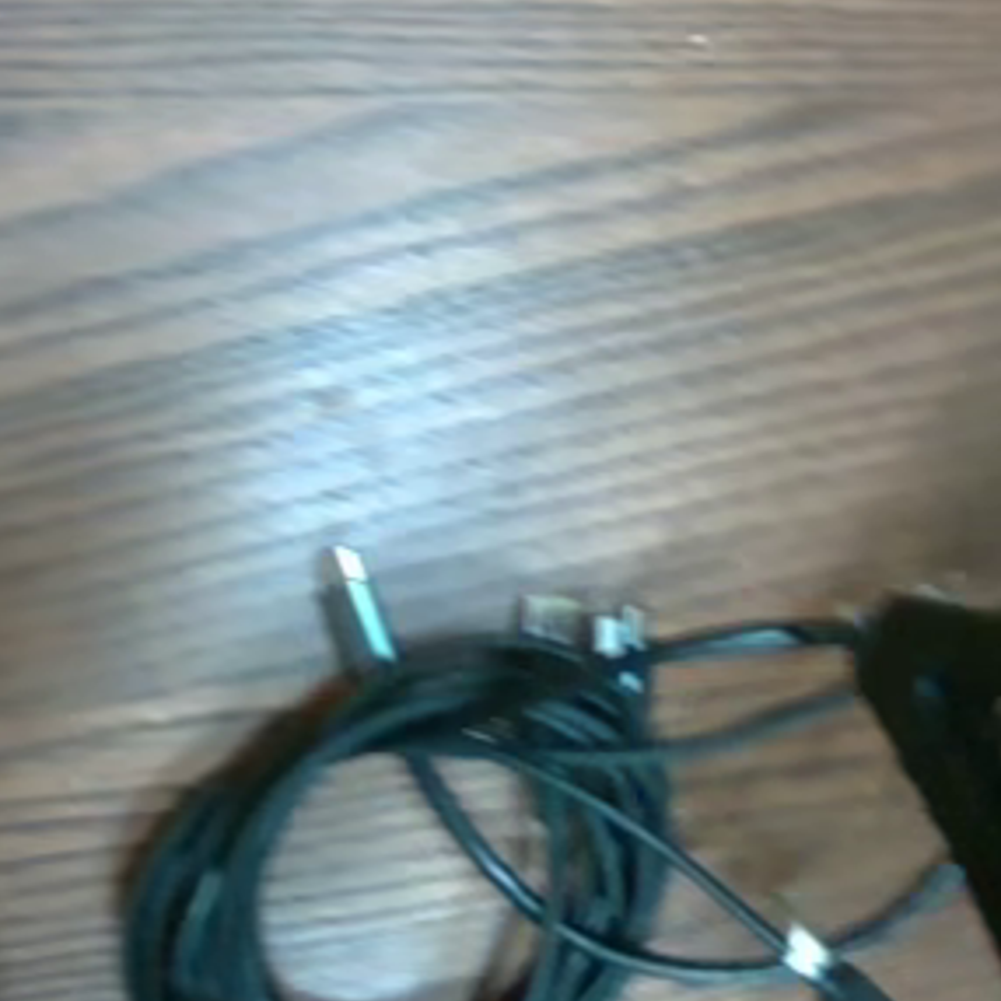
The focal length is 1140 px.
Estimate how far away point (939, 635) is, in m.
0.176
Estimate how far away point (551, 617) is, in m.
0.256
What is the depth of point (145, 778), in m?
0.233
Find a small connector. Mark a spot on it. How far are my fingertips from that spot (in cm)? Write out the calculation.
Where the fingertips would meet: pixel (511, 947), depth ≈ 9.5 cm
Small connector: pixel (358, 624), depth ≈ 24.0 cm
Ahead = object depth − fingertip depth = 24.0 − 9.5 = 14.5 cm
Right of the fingertips ≈ -3.4 cm
Down from the fingertips ≈ -1.7 cm
Distance = √(ahead² + right² + down²) = √(14.5² + (-3.4)² + (-1.7)²) = 15.0 cm
